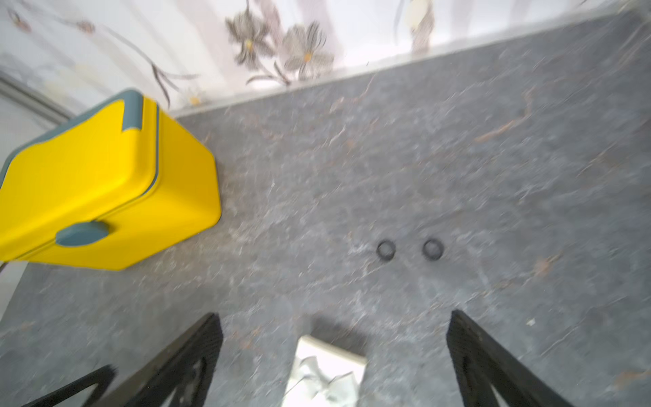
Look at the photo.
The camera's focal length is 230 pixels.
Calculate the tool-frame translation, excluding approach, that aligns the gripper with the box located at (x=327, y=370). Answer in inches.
left by 0.1 inches, then down by 6.4 inches

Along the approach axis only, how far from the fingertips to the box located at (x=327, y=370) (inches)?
2.9 inches

